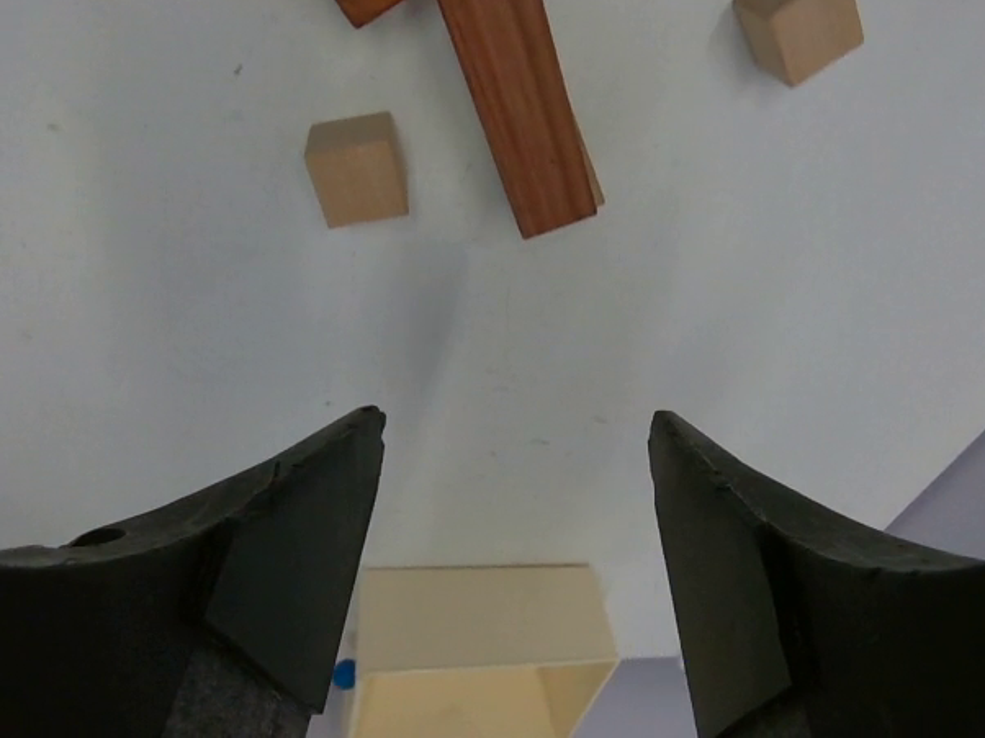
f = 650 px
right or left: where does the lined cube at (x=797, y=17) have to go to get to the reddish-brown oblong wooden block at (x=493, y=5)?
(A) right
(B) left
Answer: (B) left
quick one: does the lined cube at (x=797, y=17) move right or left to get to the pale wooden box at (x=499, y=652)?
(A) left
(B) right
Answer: (A) left
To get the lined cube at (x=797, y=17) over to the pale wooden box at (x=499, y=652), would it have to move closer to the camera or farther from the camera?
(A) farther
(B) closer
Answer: (A) farther
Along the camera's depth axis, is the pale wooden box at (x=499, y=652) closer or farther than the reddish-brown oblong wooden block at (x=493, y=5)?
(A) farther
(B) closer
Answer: (A) farther
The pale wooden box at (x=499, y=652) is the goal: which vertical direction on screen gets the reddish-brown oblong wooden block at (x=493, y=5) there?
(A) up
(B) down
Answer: (B) down
